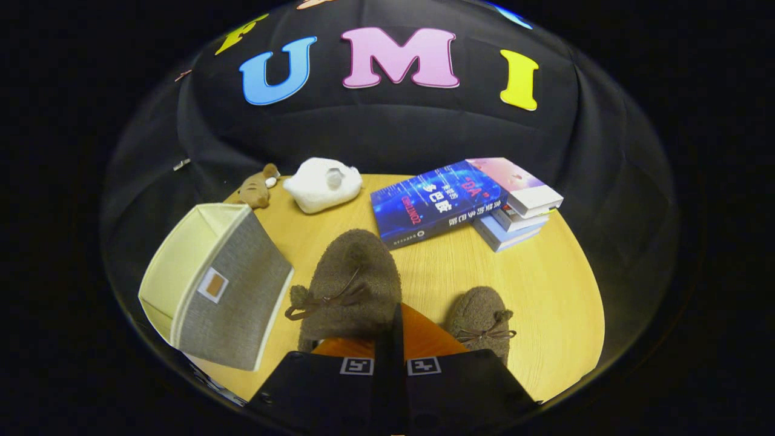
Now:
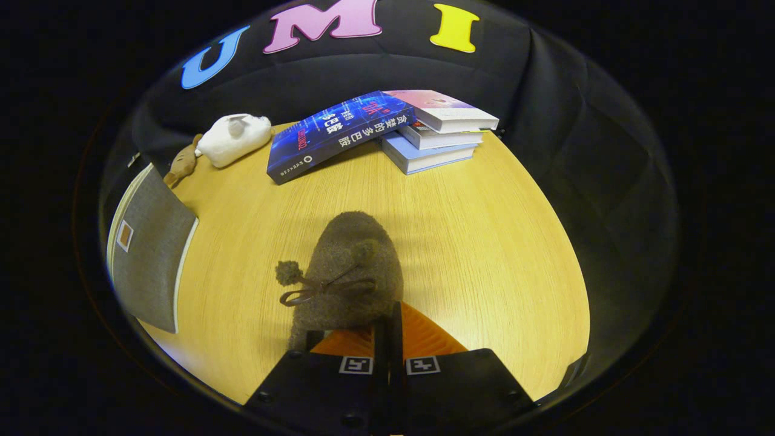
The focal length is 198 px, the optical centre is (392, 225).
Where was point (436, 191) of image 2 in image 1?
[517, 267]
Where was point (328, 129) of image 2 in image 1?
[437, 207]
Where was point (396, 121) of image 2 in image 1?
[493, 205]
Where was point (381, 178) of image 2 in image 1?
[477, 255]
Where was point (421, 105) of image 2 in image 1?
[508, 186]
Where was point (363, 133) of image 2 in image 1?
[468, 215]
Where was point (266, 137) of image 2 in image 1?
[357, 191]
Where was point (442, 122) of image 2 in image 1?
[527, 209]
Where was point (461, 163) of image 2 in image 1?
[531, 239]
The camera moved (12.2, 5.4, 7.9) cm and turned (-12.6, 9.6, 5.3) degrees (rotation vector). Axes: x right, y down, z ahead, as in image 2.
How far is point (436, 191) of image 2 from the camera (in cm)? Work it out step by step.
Same point in image 1: (517, 267)
Lens distortion: too large to triangulate
Depth ~ 28.7 cm
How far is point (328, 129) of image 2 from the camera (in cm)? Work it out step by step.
Same point in image 1: (437, 207)
Lens distortion: too large to triangulate
Depth ~ 28.2 cm
